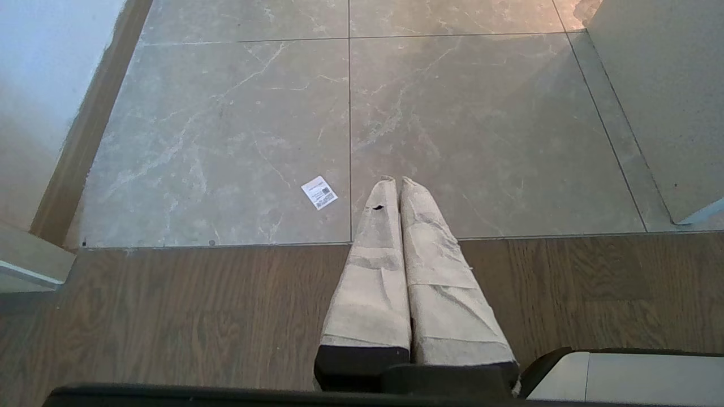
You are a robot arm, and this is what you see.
Q: Depth-wise, point <109, 111> or point <169, 234>: which comes first?
1: point <169, 234>
2: point <109, 111>
A: 1
Q: Does point <167, 378> appear deeper in the image than point <173, 137>?
1: No
2: Yes
A: 1
Q: In this image, is point <271, 249> over 110 centimeters away from the camera?
1: No
2: Yes
A: 1
Q: Looking at this photo, what's the depth of point <215, 324>?
1: 33.3 centimeters
2: 16.4 centimeters
3: 67.7 centimeters
A: 3
Q: How far is it from point <167, 378> over to point <271, 249>?
1: 28.3 centimeters
2: 58.2 centimeters
A: 1
Q: Camera-to-point <604, 346> range?
1: 197.8 centimeters
2: 113.8 centimeters
3: 65.4 centimeters
4: 343.8 centimeters
A: 3
Q: Please compute the straight-line distance between point <173, 137> and point <215, 324>.
1: 46.8 centimeters
2: 21.7 centimeters
A: 1
Q: Give an estimate of the distance between point <604, 346> and point <169, 234>.
1: 86.1 centimeters
2: 173.2 centimeters
A: 1
